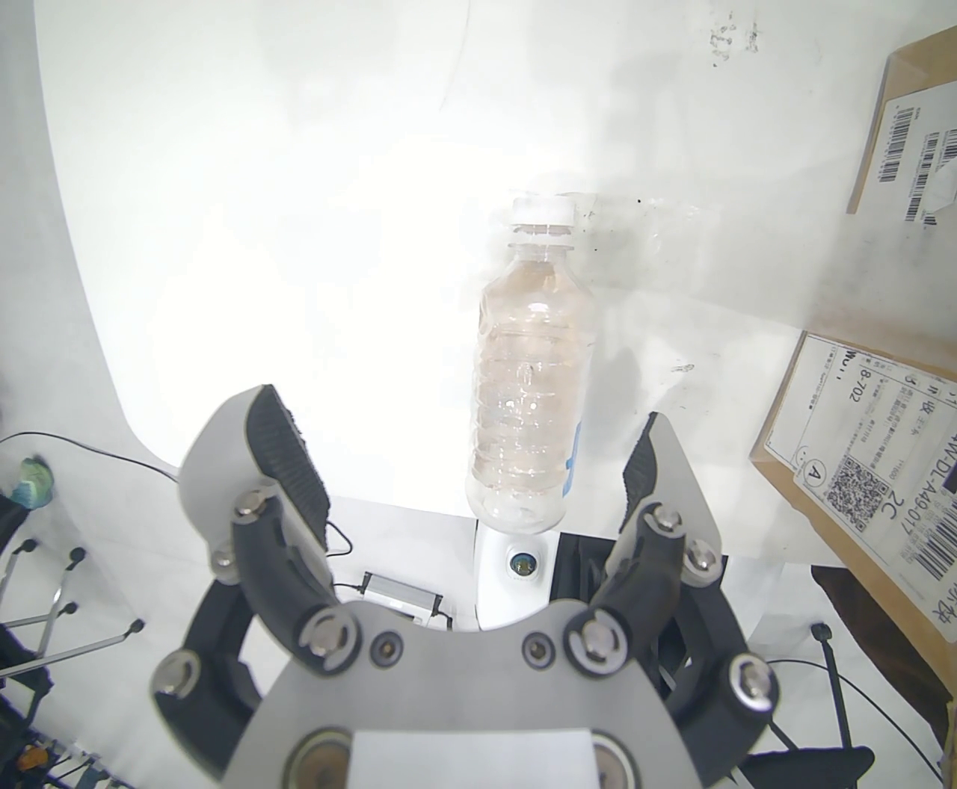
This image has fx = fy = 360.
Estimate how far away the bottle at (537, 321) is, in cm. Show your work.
Real size ~ 17.6 cm
Endpoints: (517, 533), (550, 196)
Size in the image = sqrt((550 - 517)**2 + (533 - 196)**2) = 339 px
Distance = focal length * real size / size in the image = 360 * 17.6 / 339 = 18.7 cm
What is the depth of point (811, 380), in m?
0.190
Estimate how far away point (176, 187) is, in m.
0.212
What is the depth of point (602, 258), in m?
0.200
